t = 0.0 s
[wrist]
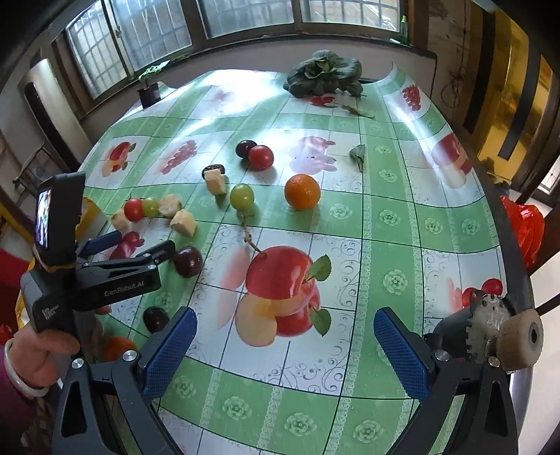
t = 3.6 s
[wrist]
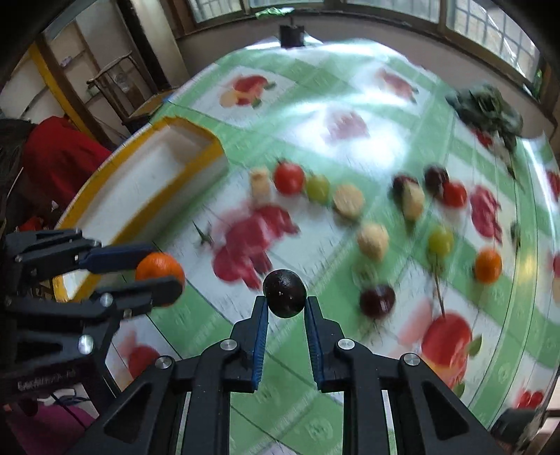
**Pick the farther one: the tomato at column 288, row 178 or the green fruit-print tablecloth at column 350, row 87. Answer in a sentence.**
It's the green fruit-print tablecloth.

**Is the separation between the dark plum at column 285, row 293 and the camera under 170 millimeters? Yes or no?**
Yes

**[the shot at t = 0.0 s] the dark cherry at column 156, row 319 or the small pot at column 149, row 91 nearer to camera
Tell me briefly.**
Going with the dark cherry.

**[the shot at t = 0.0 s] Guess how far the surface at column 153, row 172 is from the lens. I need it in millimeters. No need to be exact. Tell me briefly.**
Somewhere near 301 millimeters.

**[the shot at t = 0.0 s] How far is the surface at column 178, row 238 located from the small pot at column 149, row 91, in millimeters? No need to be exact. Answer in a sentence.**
They're about 490 millimeters apart.

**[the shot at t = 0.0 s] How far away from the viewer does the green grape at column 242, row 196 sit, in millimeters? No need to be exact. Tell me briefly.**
Around 210 millimeters.

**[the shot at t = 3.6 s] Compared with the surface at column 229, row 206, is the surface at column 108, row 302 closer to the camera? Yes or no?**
Yes

